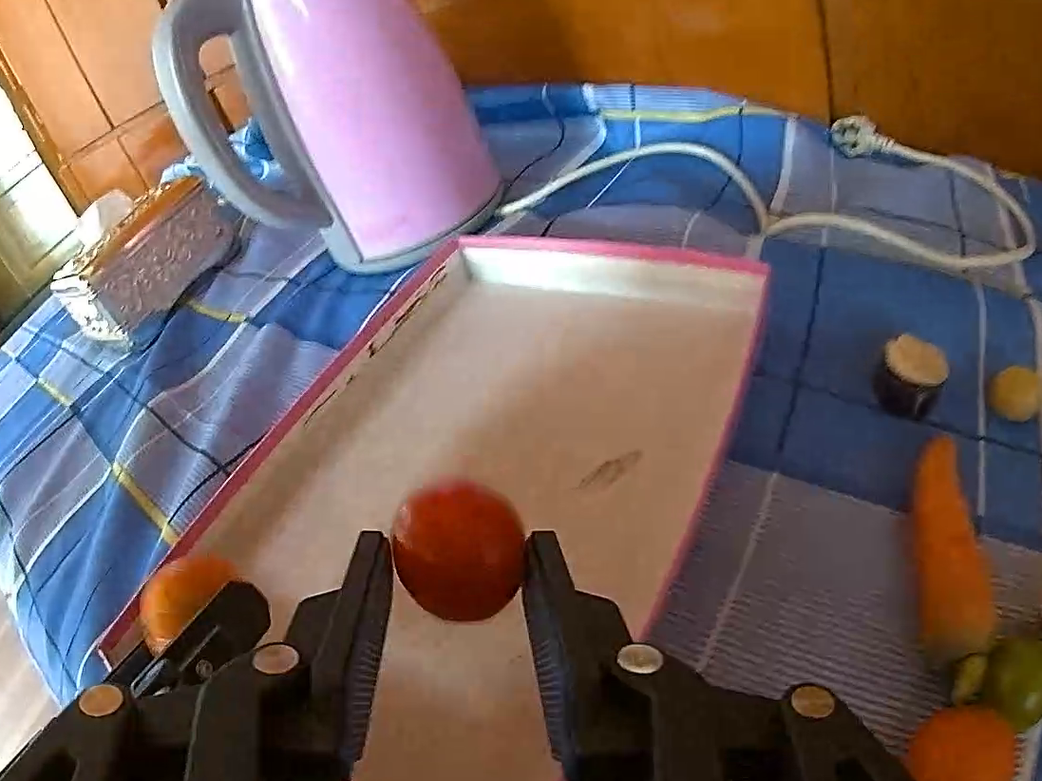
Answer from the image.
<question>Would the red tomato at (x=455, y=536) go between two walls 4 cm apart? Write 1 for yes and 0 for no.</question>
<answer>1</answer>
